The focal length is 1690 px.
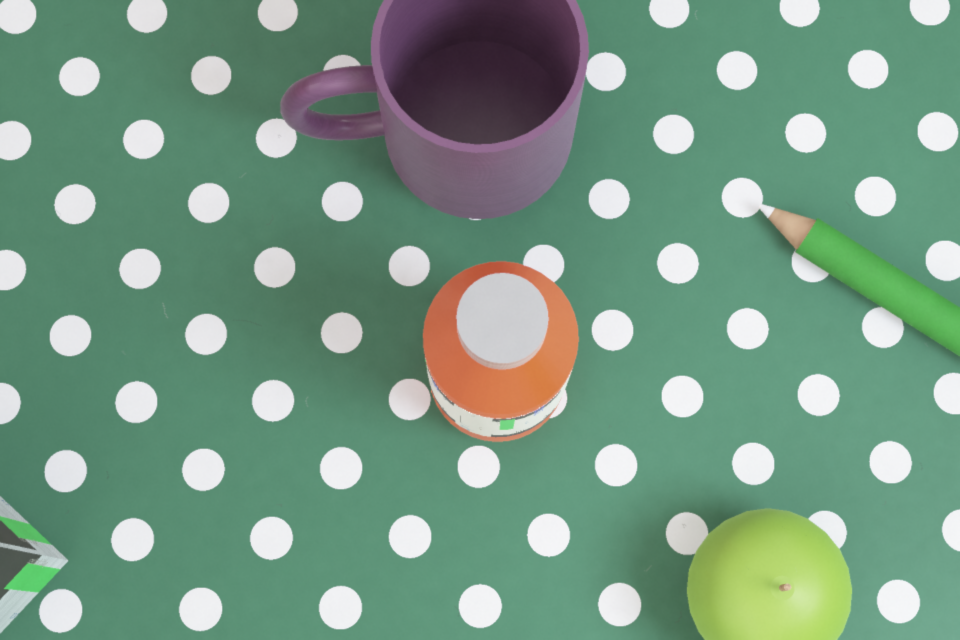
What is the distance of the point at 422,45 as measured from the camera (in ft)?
2.19

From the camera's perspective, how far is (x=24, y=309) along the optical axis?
0.67 m

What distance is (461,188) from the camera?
633 mm

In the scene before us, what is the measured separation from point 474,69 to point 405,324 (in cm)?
10.8

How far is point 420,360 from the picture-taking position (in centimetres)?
66.6

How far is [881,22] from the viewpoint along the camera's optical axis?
27.28 inches

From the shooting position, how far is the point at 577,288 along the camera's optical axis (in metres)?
0.67

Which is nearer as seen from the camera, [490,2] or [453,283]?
[453,283]

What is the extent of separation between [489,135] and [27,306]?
0.20m

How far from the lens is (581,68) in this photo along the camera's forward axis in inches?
23.25

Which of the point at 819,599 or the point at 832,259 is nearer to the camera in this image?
the point at 819,599

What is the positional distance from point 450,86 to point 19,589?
0.26 meters

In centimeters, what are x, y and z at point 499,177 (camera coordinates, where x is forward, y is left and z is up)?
(61.9, -0.7, 5.2)

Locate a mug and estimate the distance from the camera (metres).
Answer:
(463, 98), 0.682 metres

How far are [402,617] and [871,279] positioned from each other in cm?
22.4

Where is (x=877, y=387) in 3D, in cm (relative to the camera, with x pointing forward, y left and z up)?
(66.4, -15.7, -2.7)

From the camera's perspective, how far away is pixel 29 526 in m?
0.65
